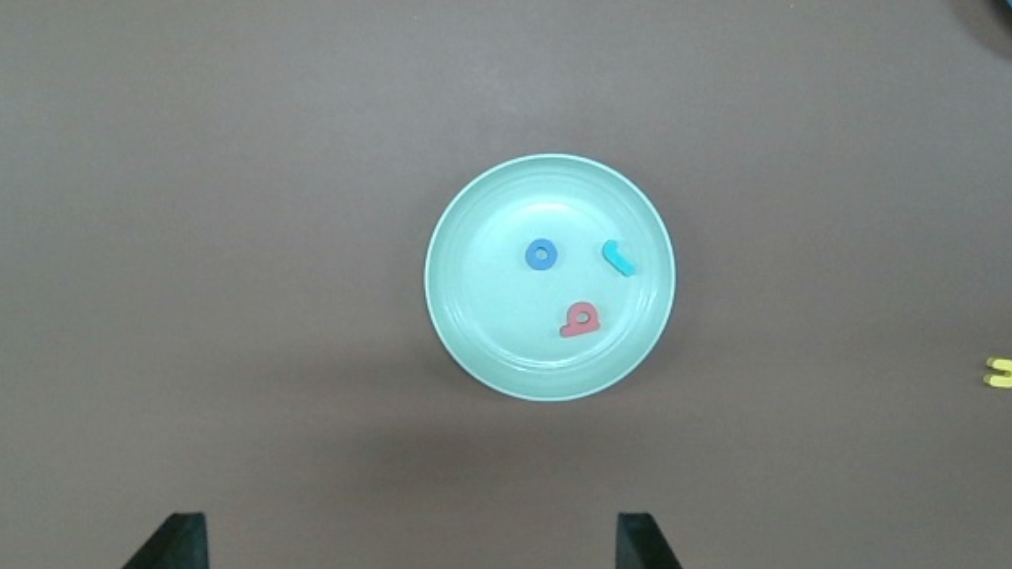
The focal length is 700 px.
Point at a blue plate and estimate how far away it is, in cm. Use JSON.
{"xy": [549, 267], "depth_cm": 56.5}
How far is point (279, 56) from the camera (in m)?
0.563
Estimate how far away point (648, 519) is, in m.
0.145
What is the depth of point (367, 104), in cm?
56.5
